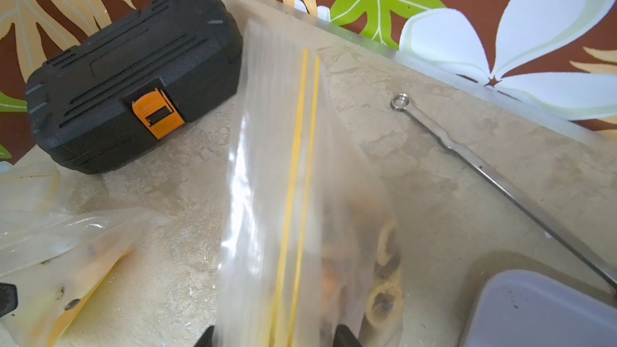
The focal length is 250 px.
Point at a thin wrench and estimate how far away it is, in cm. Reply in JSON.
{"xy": [402, 104], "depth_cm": 27.0}
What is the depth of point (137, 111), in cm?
25.3
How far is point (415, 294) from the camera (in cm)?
20.3
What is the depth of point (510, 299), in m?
0.188
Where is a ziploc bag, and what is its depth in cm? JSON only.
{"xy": [52, 268], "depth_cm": 18.8}
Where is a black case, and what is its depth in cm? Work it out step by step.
Location: (173, 46)
Edges: (35, 141), (236, 26)
Apparent span = √((236 - 35)² + (141 - 26)²) = 232 px
Real span ≈ 23.4 cm
Distance from the camera = focal length · real span / apparent span = 250 · 23.4 / 232 = 25.2 cm
